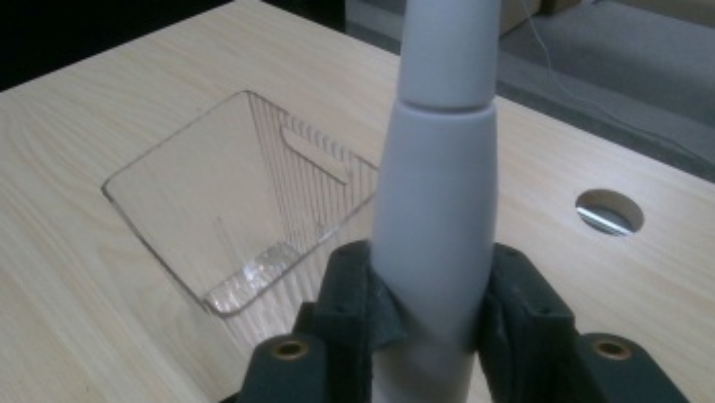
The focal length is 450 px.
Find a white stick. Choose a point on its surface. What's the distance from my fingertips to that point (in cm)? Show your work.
Where the fingertips would meet: at (416, 272), depth ≈ 11.2 cm
White stick: at (438, 179), depth ≈ 7.7 cm
Forward = object depth - fingertip depth = 7.7 - 11.2 = -3.5 cm
Right of the fingertips ≈ 0.1 cm
Down from the fingertips ≈ -1.8 cm
Straight-line distance = sqrt(forward^2 + right^2 + down^2) = sqrt((-3.5)^2 + 0.1^2 + (-1.8)^2) = 3.9 cm
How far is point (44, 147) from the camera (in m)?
0.40
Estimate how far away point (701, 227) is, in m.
0.33
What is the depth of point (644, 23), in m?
1.88
